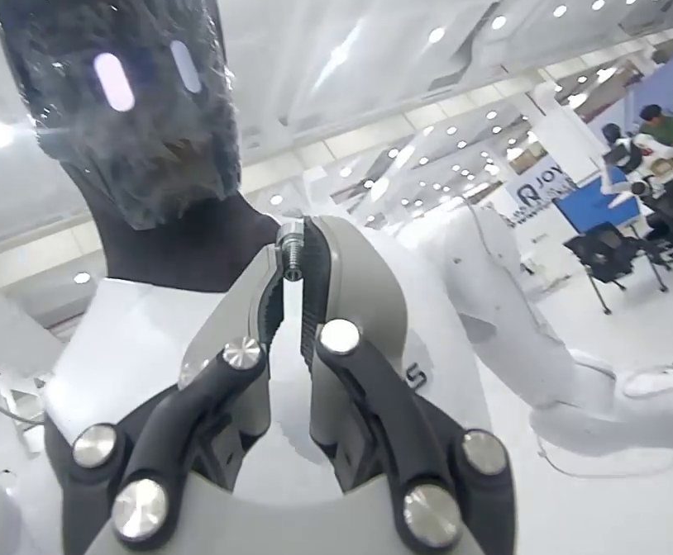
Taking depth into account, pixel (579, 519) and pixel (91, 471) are 2.31 meters apart.
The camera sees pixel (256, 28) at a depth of 3.76 meters.
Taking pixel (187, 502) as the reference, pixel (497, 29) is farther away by 5.26 meters.
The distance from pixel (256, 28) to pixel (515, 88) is 4.34 meters.
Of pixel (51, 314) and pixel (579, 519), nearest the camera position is pixel (579, 519).
